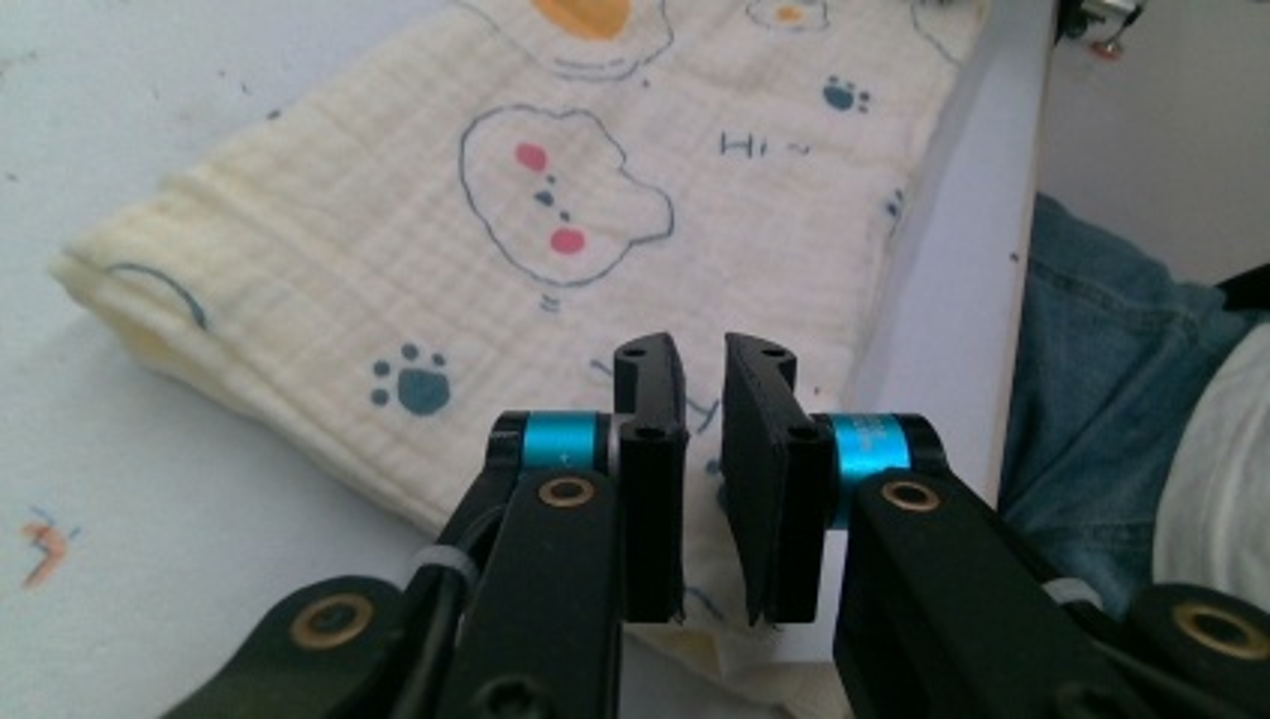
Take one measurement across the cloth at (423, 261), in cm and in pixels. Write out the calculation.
Actual span ~ 15.2 cm
Endpoints: (143, 203), (859, 351)
Span in the image = sqrt((859 - 143)**2 + (351 - 203)**2) = 731 px
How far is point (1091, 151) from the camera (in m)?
1.448
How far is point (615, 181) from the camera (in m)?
0.174
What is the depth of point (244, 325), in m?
0.114
